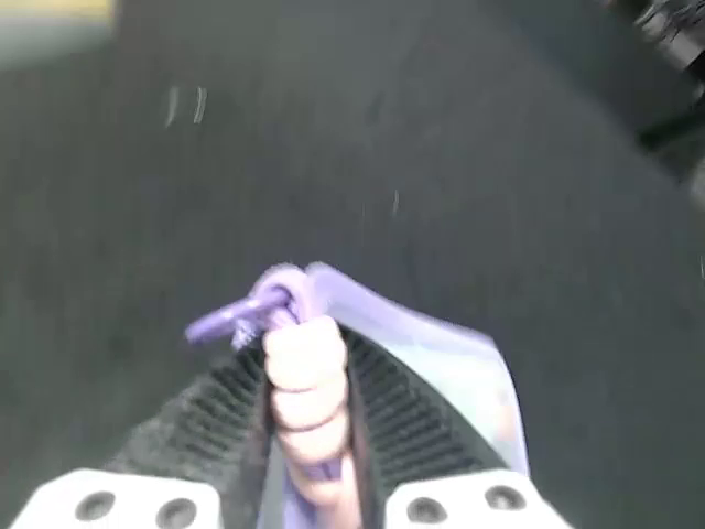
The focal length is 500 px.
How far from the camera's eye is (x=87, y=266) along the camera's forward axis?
283 millimetres

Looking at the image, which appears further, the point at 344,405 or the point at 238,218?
the point at 238,218

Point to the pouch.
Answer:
(441, 343)

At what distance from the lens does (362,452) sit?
0.098 metres

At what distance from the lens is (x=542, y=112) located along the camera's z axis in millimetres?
350

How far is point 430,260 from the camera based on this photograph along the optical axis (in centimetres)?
31.0

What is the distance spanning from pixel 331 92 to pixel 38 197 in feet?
0.622

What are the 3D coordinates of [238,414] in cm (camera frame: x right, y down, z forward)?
(-2.1, 3.1, 9.8)

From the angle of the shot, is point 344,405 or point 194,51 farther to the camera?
point 194,51

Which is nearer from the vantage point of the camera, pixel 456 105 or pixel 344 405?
pixel 344 405

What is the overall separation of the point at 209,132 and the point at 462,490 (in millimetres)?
282

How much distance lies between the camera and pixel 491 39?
36.3 cm

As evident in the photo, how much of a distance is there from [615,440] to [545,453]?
1.72 inches

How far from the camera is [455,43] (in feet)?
1.174

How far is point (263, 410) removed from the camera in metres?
0.104

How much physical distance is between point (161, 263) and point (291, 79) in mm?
148

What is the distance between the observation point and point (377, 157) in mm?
325

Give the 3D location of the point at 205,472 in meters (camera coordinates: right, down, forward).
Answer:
(-0.023, 0.035, 0.082)
